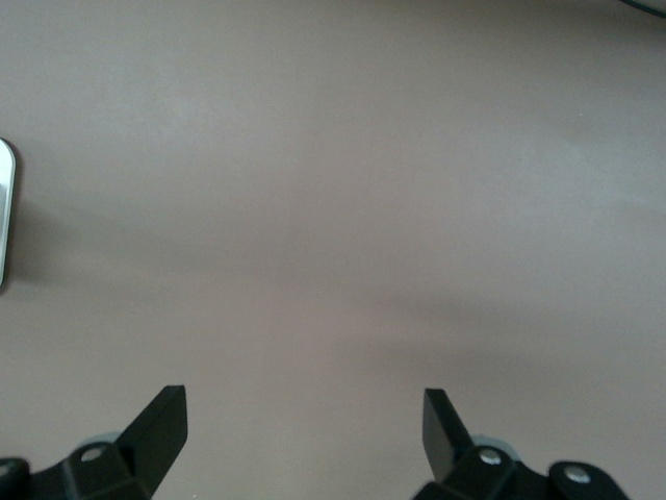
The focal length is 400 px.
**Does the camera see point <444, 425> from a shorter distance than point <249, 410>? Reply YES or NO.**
YES

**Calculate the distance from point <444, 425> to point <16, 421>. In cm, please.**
70.0

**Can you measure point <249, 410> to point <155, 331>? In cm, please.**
17.6

